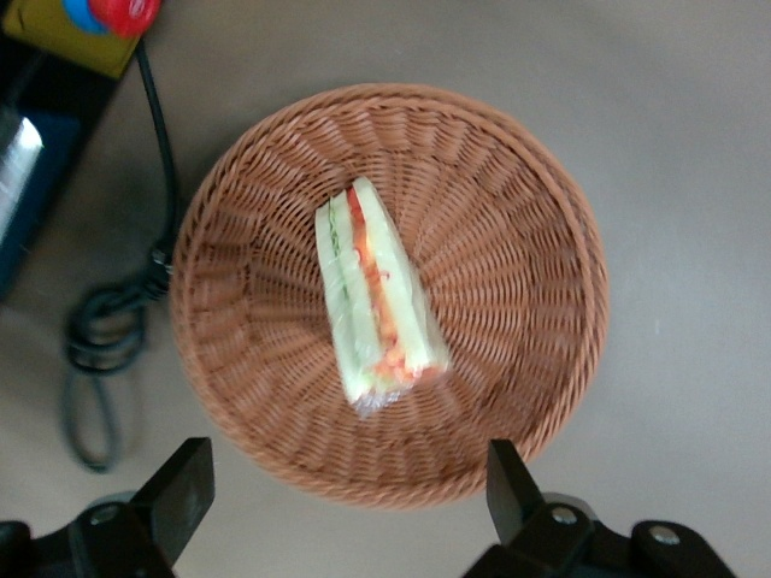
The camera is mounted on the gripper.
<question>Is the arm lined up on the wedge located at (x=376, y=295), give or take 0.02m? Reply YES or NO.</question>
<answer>NO</answer>
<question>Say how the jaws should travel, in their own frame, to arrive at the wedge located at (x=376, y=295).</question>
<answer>0.006m right, then 0.035m up, then 0.107m forward</answer>
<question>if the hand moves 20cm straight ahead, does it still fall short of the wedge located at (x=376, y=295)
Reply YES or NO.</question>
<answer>NO</answer>
